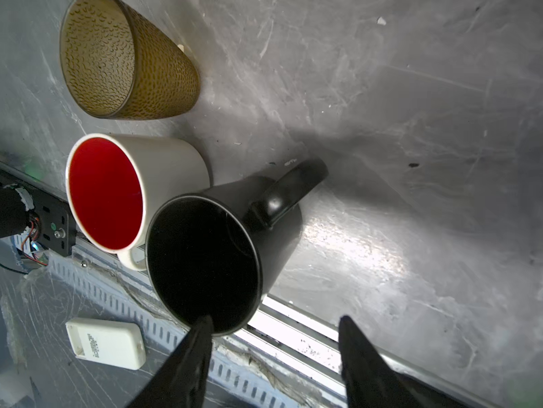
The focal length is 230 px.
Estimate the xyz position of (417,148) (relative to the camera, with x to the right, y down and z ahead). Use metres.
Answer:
(0.106, -0.038, 0.164)

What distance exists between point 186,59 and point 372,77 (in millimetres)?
153

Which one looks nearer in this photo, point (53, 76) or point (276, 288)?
point (276, 288)

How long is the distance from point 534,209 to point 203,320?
0.212m

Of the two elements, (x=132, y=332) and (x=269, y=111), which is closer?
(x=269, y=111)

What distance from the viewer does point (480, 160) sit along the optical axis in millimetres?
154

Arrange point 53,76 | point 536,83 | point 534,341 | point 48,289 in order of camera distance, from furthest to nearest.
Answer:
point 48,289 → point 53,76 → point 534,341 → point 536,83

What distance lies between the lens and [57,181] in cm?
31.5

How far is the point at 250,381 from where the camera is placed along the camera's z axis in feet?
0.847

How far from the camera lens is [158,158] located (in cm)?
17.2

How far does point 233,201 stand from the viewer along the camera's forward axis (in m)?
0.127

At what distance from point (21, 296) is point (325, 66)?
22.30 inches

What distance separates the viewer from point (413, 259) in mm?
181

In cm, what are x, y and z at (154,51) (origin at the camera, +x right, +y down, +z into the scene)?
(-7.9, -9.6, 15.0)

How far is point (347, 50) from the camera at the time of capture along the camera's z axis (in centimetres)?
16.6

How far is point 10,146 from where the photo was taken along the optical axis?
336 mm

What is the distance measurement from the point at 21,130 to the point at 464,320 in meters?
0.549
